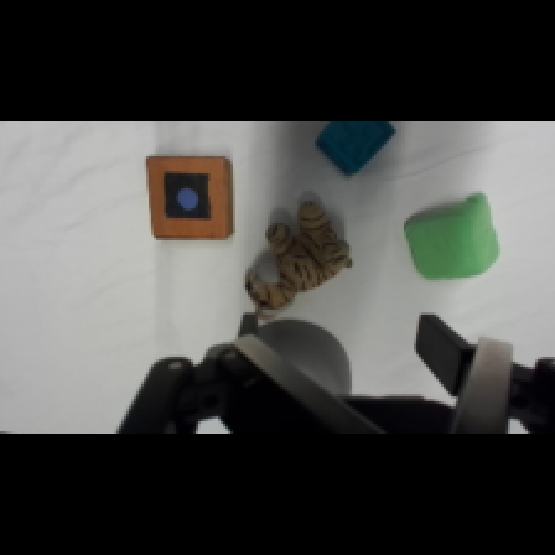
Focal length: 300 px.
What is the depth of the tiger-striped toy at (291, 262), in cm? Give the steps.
Physical span ≈ 7.8 cm
Endpoints: (271, 231), (309, 289)
Span in pixels = √((309 - 271)² + (289 - 231)²) = 69 px
Depth = focal length · physical span / span in pixels = 300 · 7.8 / 69 = 33.9 cm
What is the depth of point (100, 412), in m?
0.45
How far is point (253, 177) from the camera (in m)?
0.36
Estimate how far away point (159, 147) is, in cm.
35.8
